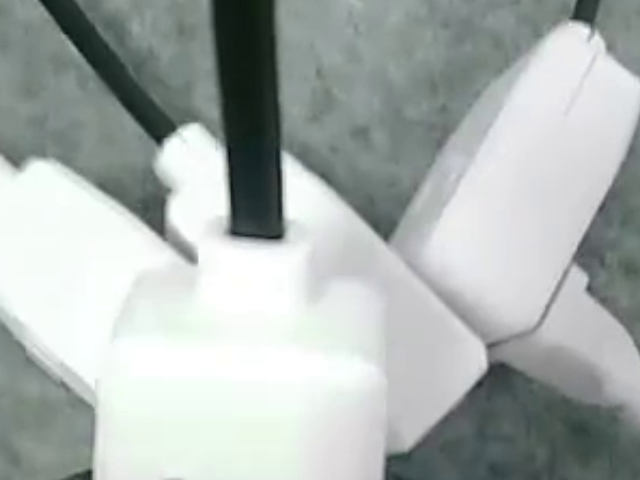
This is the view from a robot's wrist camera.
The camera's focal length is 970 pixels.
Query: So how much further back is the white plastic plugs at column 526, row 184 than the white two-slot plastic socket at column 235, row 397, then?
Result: by 6 cm
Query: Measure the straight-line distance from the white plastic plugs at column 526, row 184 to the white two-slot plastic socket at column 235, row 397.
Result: My estimate is 7 cm.
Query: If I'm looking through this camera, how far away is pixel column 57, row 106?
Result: Estimated at 17 cm.
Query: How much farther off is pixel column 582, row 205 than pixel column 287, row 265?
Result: The gap is 6 cm.
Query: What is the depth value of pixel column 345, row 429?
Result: Approximately 10 cm.
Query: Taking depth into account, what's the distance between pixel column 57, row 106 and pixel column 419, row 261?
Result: It's about 7 cm.
